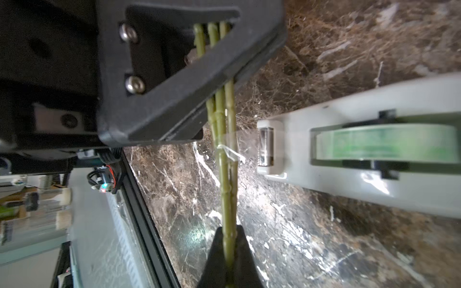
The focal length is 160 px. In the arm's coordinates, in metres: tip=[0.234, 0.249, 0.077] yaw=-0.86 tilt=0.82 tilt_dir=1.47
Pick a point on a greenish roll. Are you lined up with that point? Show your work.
Greenish roll: at (415, 139)
Where the gripper would land if lowered straight down: (274, 207)
Offset right in the picture ≈ 0.081 m
Offset up in the picture ≈ 0.050 m
Picture right, in the arm's axes = (cos(yaw), sin(yaw)) = (cos(-0.86), sin(-0.86)) = (0.652, -0.758)
Picture up, in the arm's axes = (-sin(yaw), cos(yaw)) = (0.758, 0.652)
Move = offset right · picture right + offset up · picture up = 0.081 · (0.652, -0.758) + 0.050 · (0.758, 0.652) = (0.091, -0.029) m
Goal = tip + move = (0.234, 0.249) + (0.091, -0.029) = (0.325, 0.220) m
Distance to move = √(0.091² + (-0.029)²) = 0.096 m
Lined up (within 0.02 m)? 0.096 ≥ 0.02, so no
